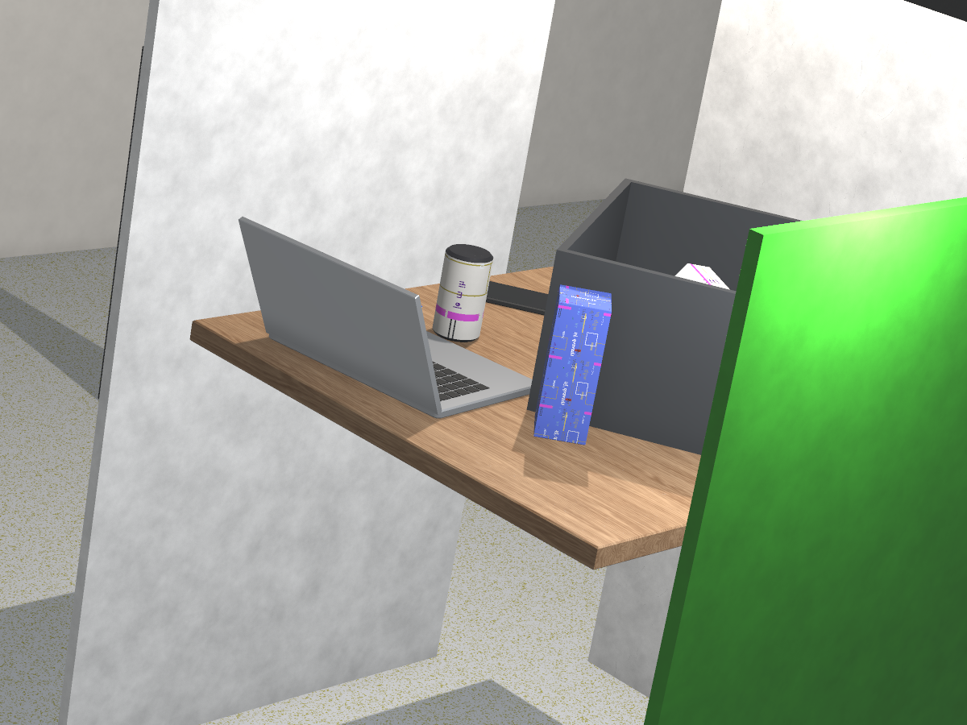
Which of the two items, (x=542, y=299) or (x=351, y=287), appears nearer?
(x=351, y=287)

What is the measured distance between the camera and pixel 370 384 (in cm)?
336.2

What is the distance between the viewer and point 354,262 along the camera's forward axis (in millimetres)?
3872

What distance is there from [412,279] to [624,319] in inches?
28.58

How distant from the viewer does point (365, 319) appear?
327.8cm

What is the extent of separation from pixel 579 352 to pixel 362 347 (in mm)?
281

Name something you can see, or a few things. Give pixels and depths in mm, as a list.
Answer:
- can [462,292]: 3552 mm

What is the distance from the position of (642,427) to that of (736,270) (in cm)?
40.6

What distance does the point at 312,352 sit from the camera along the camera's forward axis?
3.416 m

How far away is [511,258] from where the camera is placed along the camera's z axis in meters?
6.447

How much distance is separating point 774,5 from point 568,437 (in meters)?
0.982

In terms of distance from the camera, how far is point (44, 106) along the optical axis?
575.1cm

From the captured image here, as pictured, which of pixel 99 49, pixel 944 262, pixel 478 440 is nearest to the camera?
pixel 944 262

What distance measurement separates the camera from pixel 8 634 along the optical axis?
4.172 metres

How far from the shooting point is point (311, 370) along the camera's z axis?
11.102ft

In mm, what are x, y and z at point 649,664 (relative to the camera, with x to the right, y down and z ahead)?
(274, 499, 4331)

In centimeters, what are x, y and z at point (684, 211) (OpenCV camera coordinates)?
(28.0, -21.1, 365.5)

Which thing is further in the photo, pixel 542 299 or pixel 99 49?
pixel 99 49
